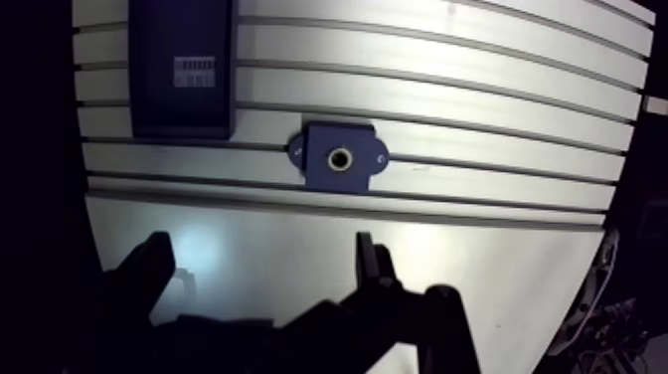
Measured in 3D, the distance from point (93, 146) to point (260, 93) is 249mm.
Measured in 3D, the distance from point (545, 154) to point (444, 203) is 158mm.
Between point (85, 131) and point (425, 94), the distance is 444mm.
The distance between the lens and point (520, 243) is 500mm.
